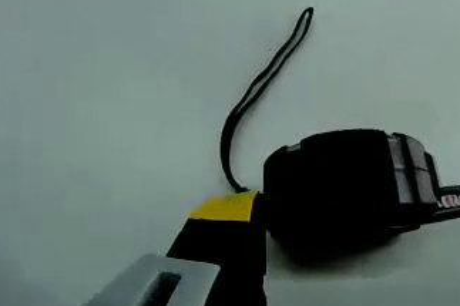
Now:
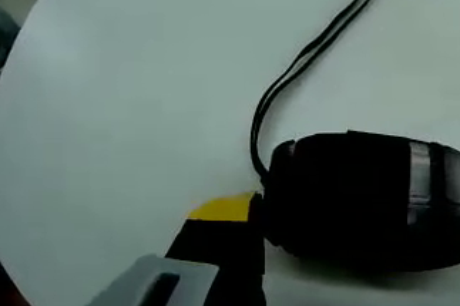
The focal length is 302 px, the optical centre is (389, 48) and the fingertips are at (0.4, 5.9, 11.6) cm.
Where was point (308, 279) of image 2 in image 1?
[295, 277]
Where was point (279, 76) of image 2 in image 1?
[241, 99]
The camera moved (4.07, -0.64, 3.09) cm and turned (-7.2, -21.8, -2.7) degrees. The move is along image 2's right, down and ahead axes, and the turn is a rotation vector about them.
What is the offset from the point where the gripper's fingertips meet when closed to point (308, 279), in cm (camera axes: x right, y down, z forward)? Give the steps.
Match in image 1: (295, 277)
Lens distortion: too large to triangulate
Depth by eye ≈ 12.5 cm
Right of the camera ≈ -4.5 cm
Down from the camera ≈ 12.7 cm
From the fingertips = (right, down, depth) - fingertips = (-4.5, 12.7, 12.5) - (0.4, 5.9, 11.6) = (-4.9, 6.8, 0.9) cm
Between the fingers? no
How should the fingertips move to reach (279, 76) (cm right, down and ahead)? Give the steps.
Match in image 1: (241, 99)
Lens distortion: too large to triangulate
Depth by eye ≈ 18.8 cm
Right of the camera ≈ -7.2 cm
Down from the camera ≈ 1.8 cm
From the fingertips = (right, down, depth) - fingertips = (-7.2, 1.8, 18.8) - (0.4, 5.9, 11.6) = (-7.6, -4.1, 7.2) cm
Between the fingers? no
